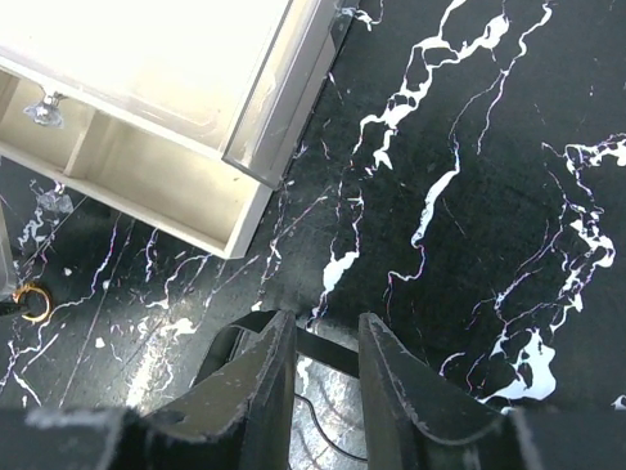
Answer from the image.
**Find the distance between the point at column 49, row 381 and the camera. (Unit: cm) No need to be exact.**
32 cm

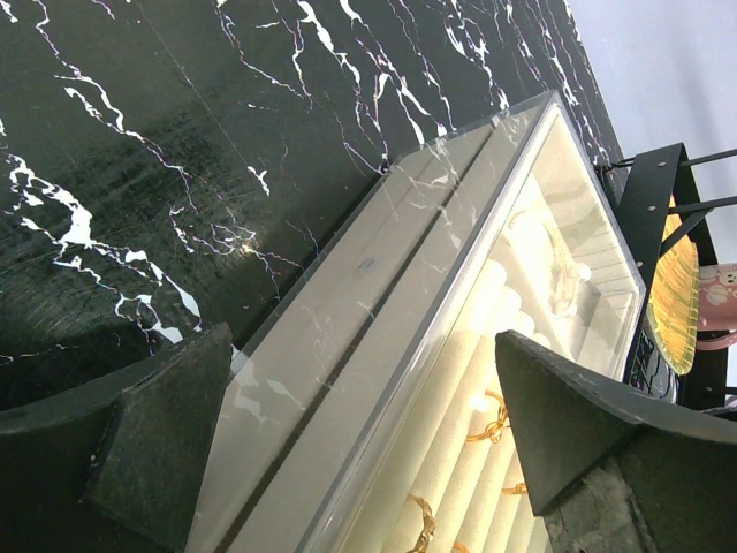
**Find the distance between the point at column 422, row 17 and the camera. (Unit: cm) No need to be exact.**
32 cm

